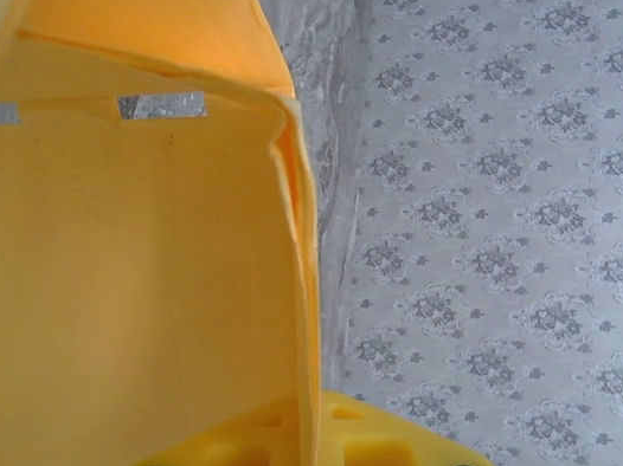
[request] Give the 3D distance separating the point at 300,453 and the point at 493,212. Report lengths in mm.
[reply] 524 mm
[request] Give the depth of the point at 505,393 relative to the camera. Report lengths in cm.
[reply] 51.3 cm
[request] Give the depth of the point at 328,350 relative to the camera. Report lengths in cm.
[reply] 48.3 cm
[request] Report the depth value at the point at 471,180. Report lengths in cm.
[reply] 55.4 cm
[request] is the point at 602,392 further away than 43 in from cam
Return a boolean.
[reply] false
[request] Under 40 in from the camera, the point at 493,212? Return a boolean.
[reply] true
